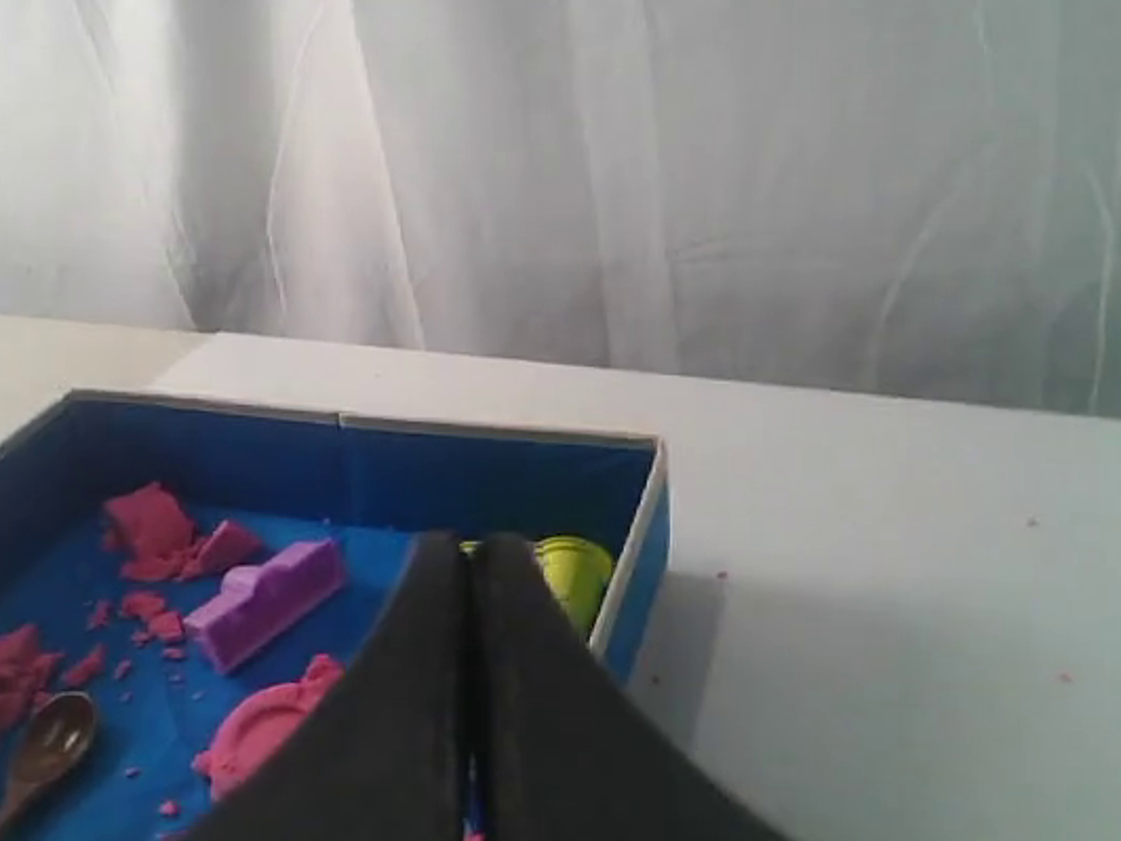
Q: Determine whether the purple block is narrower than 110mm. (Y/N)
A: Y
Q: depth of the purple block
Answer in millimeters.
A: 584mm
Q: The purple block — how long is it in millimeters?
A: 99mm
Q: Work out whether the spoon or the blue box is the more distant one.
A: the blue box
